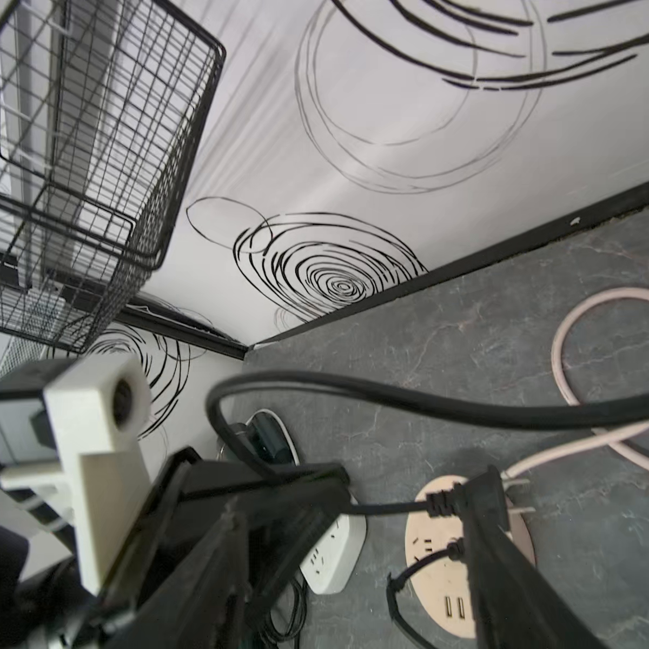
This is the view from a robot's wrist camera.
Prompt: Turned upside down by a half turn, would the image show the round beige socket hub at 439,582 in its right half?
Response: no

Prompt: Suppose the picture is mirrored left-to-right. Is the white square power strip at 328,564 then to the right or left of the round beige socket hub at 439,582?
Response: right

